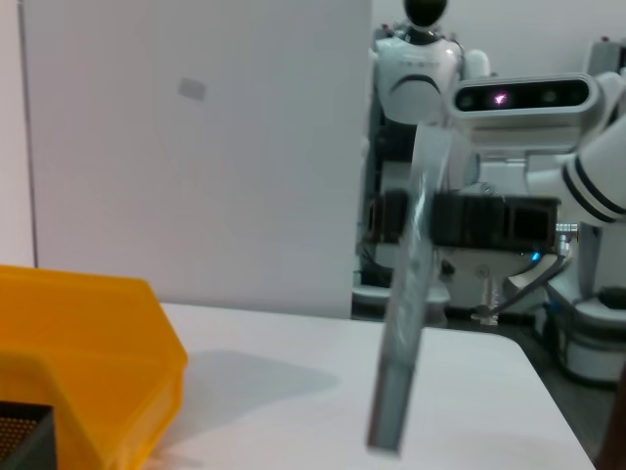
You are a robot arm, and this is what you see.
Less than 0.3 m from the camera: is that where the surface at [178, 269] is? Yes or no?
No.
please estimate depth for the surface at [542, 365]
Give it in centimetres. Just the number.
255.6
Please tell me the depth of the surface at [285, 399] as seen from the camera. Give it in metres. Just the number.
0.531
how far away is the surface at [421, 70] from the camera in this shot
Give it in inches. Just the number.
83.8
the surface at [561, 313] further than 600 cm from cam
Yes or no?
No.
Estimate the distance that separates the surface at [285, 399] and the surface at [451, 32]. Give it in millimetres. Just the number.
2299
